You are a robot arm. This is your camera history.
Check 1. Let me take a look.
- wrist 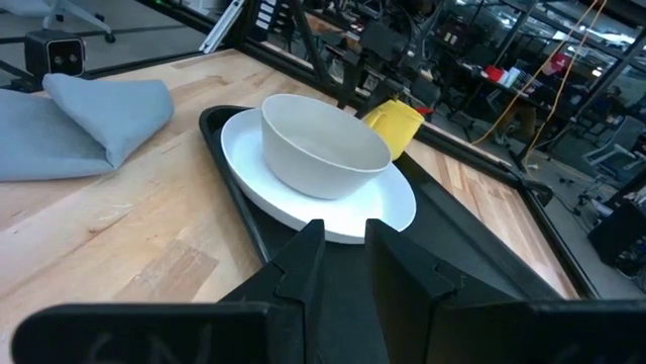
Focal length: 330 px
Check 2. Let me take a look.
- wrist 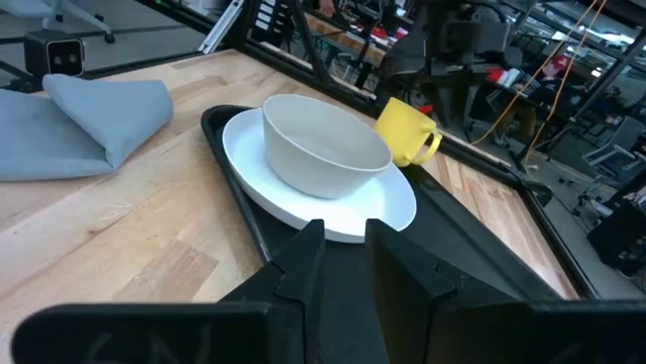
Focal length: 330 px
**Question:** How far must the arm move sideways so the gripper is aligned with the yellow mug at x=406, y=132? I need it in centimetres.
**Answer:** 12.2 cm right

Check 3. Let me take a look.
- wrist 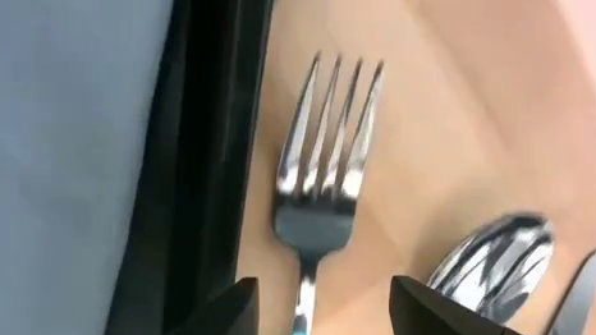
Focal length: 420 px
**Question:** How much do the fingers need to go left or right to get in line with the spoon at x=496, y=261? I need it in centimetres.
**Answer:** 6.2 cm right

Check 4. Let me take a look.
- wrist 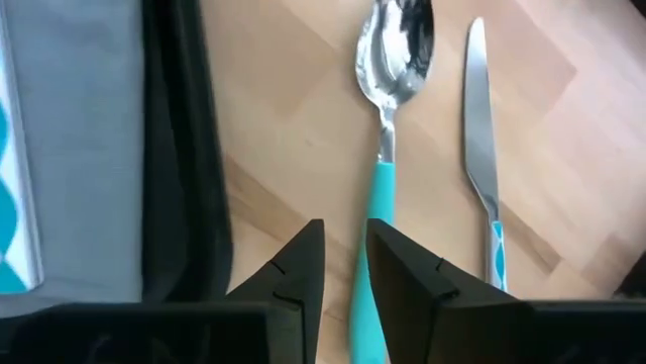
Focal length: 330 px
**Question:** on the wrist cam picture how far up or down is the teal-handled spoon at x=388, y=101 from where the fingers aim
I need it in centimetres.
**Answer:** 3.3 cm up

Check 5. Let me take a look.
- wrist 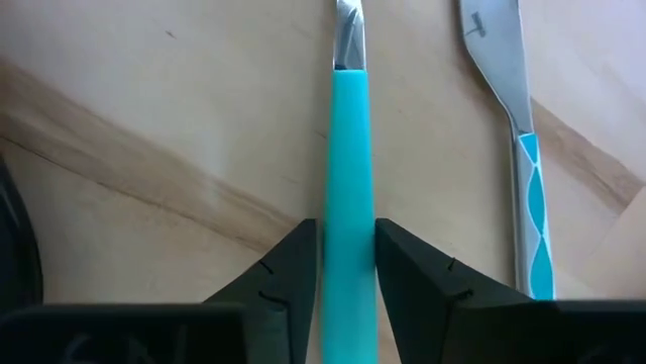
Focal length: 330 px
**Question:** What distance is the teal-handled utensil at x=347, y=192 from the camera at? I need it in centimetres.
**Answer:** 10.2 cm

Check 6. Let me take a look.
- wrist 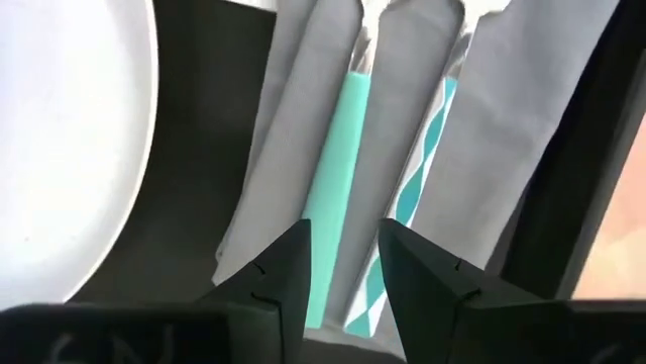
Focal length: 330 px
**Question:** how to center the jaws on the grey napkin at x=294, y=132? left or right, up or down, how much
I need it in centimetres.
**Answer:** 2.2 cm left / 2.5 cm up

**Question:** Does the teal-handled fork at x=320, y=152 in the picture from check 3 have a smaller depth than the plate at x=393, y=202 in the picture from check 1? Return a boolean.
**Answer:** true

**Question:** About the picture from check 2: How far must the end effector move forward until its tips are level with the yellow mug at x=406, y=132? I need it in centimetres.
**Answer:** 41.6 cm

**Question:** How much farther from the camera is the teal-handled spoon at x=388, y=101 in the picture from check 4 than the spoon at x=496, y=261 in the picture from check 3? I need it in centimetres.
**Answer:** 2.4 cm

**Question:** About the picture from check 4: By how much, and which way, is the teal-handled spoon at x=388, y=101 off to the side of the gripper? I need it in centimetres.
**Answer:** 2.5 cm right

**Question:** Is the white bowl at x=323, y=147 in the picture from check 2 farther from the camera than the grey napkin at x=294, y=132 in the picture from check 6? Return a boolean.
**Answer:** true

